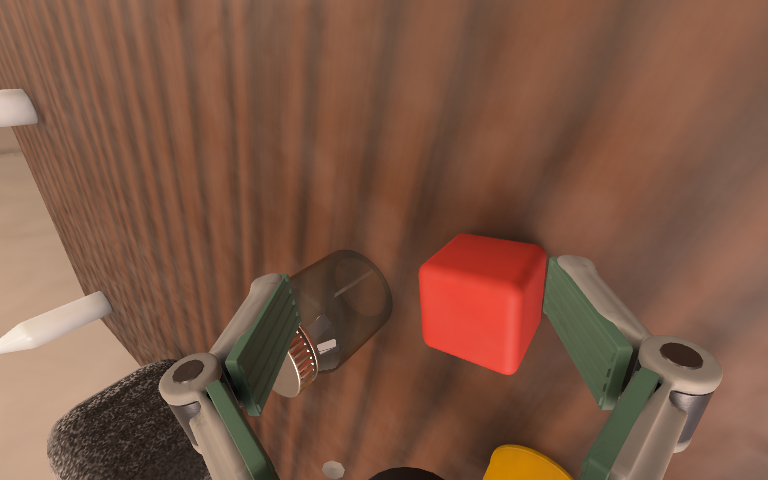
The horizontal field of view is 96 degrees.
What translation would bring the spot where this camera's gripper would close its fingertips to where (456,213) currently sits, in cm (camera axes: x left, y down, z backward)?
(-2.9, -3.5, -6.5)

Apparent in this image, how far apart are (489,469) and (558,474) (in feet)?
0.142

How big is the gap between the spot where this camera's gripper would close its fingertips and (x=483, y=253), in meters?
0.053

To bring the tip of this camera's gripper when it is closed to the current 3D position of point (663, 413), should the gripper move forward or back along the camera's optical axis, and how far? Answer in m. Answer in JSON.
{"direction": "back", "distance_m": 0.059}

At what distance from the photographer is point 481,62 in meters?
0.161

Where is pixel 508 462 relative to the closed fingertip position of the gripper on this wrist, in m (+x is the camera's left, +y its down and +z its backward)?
(-0.070, 0.128, -0.095)

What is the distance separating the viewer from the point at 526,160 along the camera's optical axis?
16.6 cm

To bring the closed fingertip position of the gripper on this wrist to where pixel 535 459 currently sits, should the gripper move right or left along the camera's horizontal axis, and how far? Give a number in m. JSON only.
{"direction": "right", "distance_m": 0.087}

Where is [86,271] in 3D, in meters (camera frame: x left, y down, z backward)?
(0.801, 0.085, -0.933)

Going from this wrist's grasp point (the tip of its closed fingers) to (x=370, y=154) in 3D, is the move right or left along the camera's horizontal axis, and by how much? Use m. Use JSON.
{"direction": "left", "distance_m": 0.021}

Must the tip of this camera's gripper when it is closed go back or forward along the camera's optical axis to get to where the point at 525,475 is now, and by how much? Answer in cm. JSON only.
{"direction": "forward", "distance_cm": 8.3}

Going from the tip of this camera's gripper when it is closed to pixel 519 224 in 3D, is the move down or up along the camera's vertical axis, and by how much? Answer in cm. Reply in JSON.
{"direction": "up", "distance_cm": 2.8}

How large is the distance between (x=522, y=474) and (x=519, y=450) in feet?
0.057

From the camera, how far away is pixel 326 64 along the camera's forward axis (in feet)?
0.700

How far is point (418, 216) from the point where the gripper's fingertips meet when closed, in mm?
89

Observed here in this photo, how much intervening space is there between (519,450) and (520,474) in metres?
0.017

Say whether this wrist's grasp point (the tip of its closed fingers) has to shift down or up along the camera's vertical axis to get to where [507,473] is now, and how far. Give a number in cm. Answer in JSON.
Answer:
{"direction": "down", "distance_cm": 13.1}

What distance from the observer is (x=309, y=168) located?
0.258 meters

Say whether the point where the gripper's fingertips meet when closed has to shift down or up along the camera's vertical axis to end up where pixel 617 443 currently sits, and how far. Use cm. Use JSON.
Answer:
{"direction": "down", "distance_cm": 1.9}

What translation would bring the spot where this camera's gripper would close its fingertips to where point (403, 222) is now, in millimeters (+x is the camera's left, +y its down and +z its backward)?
(0, -31, -90)
